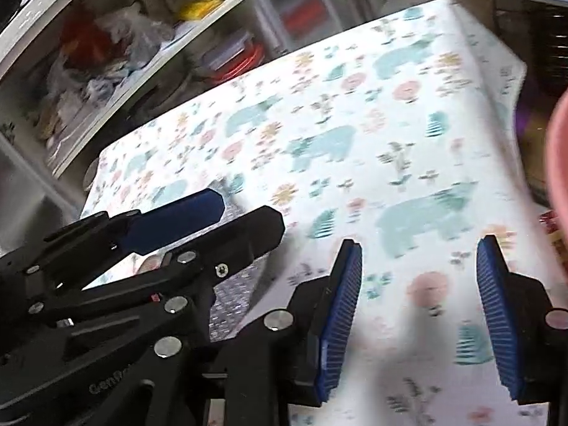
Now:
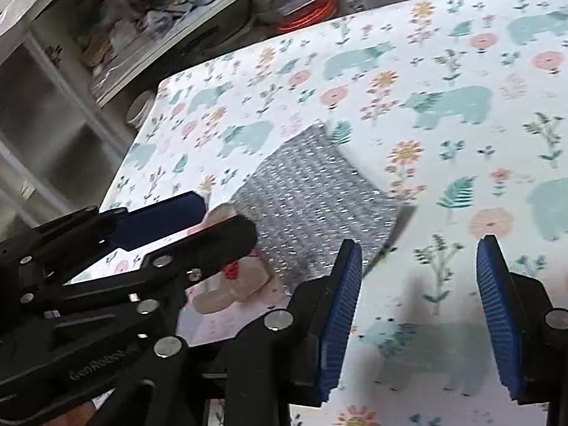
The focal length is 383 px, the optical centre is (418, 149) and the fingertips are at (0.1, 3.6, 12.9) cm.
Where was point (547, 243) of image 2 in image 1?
[393, 260]
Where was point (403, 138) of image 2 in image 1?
[282, 182]
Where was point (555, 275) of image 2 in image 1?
[398, 288]
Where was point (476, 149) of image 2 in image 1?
[338, 184]
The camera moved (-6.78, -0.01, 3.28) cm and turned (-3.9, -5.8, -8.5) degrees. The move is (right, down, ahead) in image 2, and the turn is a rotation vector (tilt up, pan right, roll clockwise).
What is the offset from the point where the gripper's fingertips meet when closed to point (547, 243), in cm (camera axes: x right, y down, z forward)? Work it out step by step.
Same point in image 1: (393, 260)
Lens distortion: too large to triangulate
Estimated depth: about 18.5 cm
Right of the camera: about 6.7 cm
Down from the camera: about 4.9 cm
Offset = (right, down, depth) - fingertips = (6.7, 4.9, 18.5) - (0.1, 3.6, 12.9) = (6.6, 1.3, 5.6) cm
Between the fingers? no
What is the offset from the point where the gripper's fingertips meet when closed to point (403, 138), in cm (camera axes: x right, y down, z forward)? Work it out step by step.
Same point in image 1: (282, 182)
Lens distortion: too large to triangulate
Estimated depth: about 26.2 cm
Right of the camera = (x - centre x) * depth / focal length = (403 - 418) * 26.2 / 383 = -1.0 cm
Down from the camera = (y - centre y) * depth / focal length = (138 - 149) * 26.2 / 383 = -0.8 cm
Offset = (right, down, depth) - fingertips = (-1.0, -0.8, 26.2) - (0.1, 3.6, 12.9) = (-1.1, -4.4, 13.3) cm
Between the fingers? no
